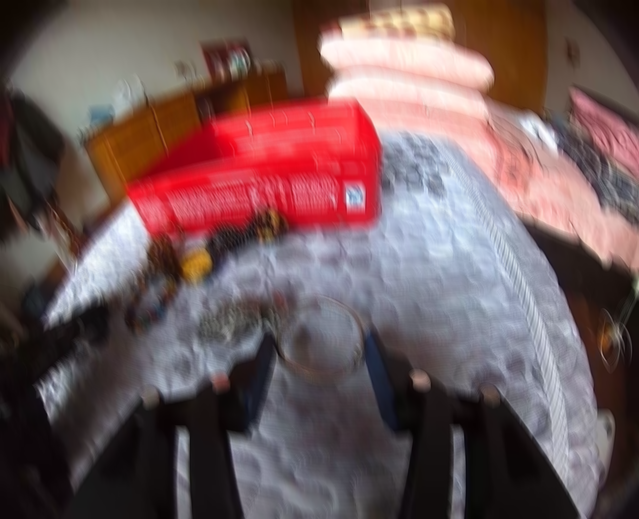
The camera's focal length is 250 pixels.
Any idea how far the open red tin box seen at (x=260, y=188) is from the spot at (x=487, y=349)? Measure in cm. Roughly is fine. 20
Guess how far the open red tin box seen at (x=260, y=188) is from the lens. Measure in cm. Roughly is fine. 18
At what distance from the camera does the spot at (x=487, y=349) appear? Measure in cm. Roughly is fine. 12
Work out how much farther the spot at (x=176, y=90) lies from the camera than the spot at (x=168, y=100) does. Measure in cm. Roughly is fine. 34
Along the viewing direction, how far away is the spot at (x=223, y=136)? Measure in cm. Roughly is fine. 34
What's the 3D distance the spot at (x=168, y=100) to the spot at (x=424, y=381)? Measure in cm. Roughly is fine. 193
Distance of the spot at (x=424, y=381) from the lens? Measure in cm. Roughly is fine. 7
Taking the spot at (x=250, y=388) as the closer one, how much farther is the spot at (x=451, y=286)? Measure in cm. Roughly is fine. 8
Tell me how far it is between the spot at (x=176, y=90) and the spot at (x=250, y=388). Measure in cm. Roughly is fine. 251
